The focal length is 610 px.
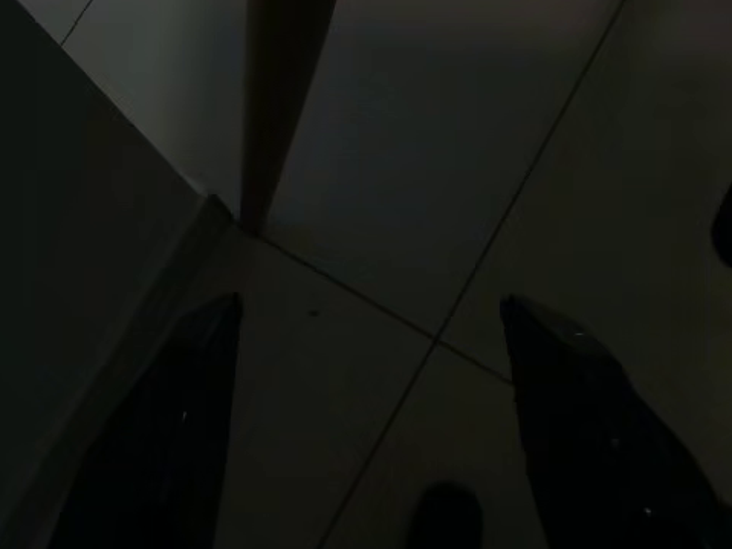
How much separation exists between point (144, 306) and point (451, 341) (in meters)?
0.333

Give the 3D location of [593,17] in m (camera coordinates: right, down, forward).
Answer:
(0.288, -0.325, 0.772)

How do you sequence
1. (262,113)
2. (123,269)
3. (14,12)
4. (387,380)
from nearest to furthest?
(14,12) → (262,113) → (123,269) → (387,380)

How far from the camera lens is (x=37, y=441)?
54.7 centimetres

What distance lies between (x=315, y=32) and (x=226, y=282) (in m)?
0.411

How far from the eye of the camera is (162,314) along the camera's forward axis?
67.7 centimetres

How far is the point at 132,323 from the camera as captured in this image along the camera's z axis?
2.019 ft

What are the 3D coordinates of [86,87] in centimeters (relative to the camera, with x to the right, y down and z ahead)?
(-18.1, -12.0, 37.8)

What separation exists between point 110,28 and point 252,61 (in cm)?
51.3

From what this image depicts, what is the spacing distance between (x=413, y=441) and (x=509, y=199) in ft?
0.966

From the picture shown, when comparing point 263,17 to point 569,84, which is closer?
point 263,17

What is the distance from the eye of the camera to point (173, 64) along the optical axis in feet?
2.488

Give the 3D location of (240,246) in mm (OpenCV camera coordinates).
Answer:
(-147, -32, 710)

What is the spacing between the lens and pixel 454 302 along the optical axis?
698mm

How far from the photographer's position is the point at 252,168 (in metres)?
0.541

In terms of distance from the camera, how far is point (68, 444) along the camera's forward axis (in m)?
0.609

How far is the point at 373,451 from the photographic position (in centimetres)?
67.2

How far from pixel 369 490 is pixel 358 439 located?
0.053 m

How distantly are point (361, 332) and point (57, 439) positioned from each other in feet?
1.080

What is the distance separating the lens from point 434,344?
0.690 m

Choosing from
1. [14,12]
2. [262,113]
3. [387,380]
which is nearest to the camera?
[14,12]

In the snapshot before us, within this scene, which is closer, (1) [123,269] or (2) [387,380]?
(1) [123,269]

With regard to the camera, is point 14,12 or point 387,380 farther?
point 387,380
